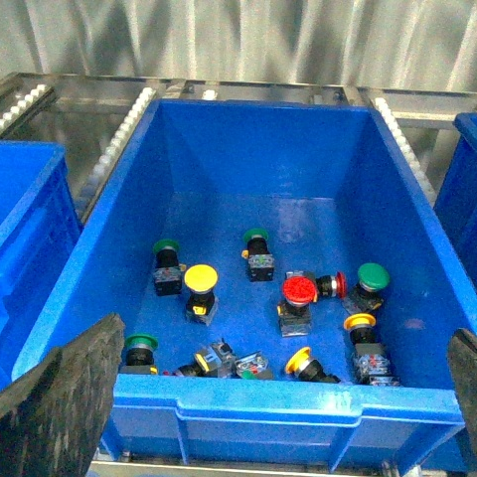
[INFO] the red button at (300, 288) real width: 4.1 centimetres
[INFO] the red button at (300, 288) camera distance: 46.6 centimetres
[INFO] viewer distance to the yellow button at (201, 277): 47.4 centimetres
